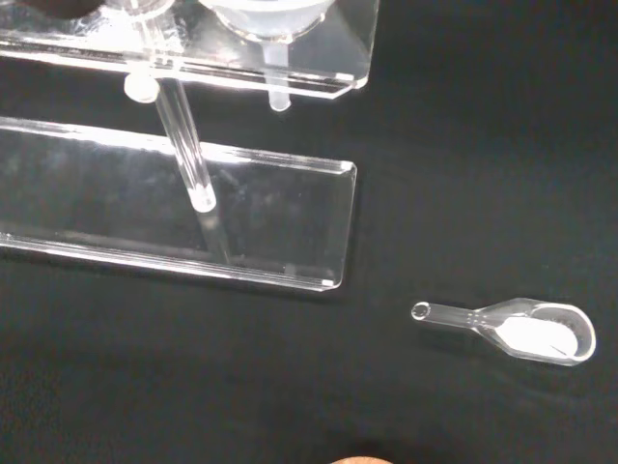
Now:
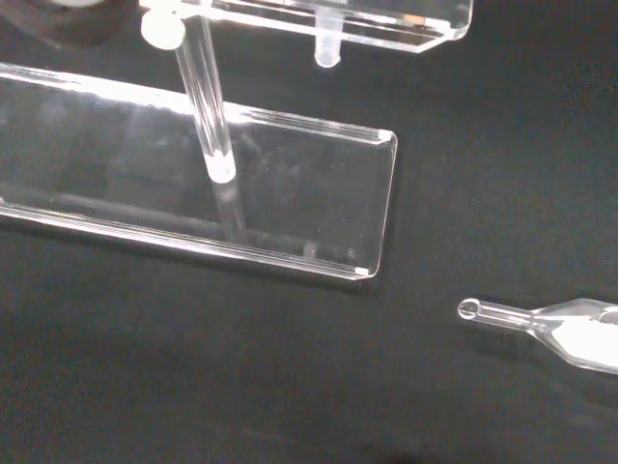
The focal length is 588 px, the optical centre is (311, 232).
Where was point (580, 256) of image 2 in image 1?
[519, 262]
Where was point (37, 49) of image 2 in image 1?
[42, 105]
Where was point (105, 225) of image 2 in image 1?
[104, 253]
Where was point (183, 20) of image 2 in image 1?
[158, 79]
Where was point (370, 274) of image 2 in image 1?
[334, 284]
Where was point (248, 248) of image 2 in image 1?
[229, 267]
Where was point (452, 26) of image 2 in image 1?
[355, 78]
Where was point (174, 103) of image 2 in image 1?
[162, 146]
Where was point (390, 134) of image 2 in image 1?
[351, 165]
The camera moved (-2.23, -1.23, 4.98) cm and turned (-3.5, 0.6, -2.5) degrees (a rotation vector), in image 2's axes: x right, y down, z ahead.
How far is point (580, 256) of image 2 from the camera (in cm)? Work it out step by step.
Match in image 1: (519, 262)
Lens distortion: small
With the camera's turn undone = (519, 262) rotated by (3.5, -0.6, 2.5) degrees = (511, 235)
Disparity in x = 511 − 580 = -69 px
Pixels from centre = 511 − 311 = 200 px
Depth = (focal length × move right − pixels from centre × move ahead) ÷ disparity = (588 × (-2.23) − 200 × 4.98) ÷ (-69) = (-1311.24 − 996) ÷ (-69) = -2307.24 ÷ (-69) = 33.4 cm
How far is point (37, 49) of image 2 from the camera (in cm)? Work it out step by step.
Match in image 1: (42, 105)
Lens distortion: small
With the camera's turn undone = (42, 105) rotated by (3.5, -0.6, 2.5) degrees = (37, 54)
Disparity in y = 54 − 49 = 5 px, too small to triangulate
Estimated depth ≈ 38.1 cm
